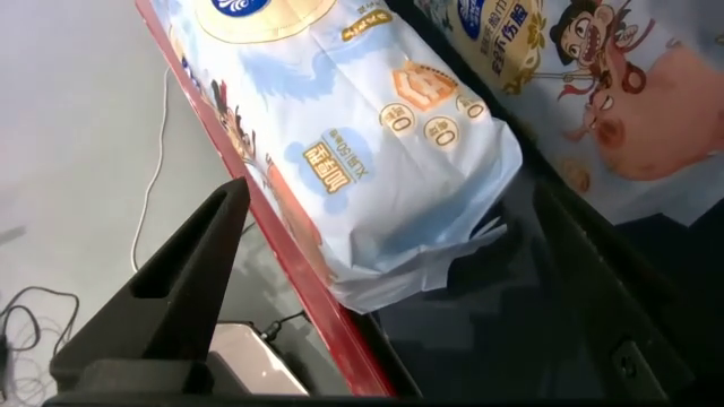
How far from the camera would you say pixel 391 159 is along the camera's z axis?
0.105m

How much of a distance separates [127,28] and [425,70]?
1.661 m

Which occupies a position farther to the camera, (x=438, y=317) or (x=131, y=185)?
(x=131, y=185)

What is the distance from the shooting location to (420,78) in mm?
118

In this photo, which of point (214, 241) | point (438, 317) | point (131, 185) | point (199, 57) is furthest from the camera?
point (131, 185)

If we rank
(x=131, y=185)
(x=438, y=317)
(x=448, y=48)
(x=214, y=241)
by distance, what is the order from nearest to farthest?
(x=214, y=241), (x=438, y=317), (x=448, y=48), (x=131, y=185)

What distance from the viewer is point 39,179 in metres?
1.247

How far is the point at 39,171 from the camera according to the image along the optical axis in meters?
1.255

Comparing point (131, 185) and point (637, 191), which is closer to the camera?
point (637, 191)

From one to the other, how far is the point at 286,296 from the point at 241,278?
0.490 feet

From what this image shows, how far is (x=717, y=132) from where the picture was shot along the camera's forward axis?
12.5 centimetres

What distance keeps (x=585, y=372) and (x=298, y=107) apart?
18.2 cm

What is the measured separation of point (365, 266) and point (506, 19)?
6.45 inches

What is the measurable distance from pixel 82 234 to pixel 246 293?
0.594 m

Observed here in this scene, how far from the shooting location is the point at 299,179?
0.359 feet

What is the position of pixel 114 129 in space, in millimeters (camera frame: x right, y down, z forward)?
(-834, -253, 1255)

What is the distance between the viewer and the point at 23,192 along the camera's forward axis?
1.243 meters

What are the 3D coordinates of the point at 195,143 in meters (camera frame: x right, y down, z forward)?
(-0.535, -0.197, 1.204)

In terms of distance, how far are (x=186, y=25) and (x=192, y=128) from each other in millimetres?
1190

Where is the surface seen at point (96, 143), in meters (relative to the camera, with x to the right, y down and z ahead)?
(-0.893, -0.206, 1.250)

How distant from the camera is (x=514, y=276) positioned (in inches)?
7.79

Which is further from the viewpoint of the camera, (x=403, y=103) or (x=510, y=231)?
(x=510, y=231)

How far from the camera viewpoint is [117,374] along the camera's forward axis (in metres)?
0.060
